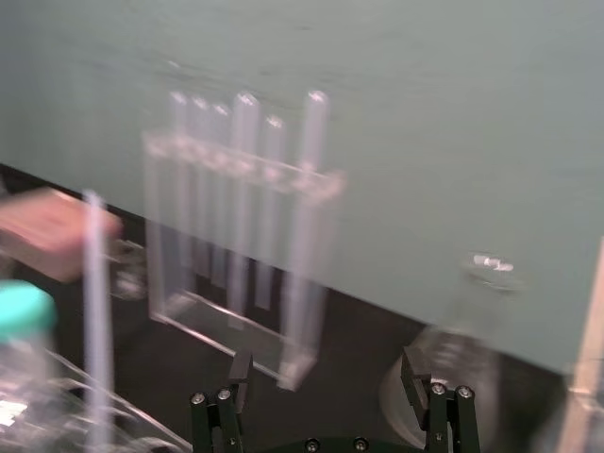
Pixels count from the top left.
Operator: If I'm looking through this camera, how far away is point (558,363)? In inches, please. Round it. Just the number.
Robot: 25
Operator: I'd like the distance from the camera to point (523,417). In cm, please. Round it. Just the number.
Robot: 32
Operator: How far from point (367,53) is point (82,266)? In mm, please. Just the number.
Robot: 513
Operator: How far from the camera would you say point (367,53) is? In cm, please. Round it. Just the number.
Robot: 59
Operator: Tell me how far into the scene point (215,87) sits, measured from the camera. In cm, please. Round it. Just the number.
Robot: 74
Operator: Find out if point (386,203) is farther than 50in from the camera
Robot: No
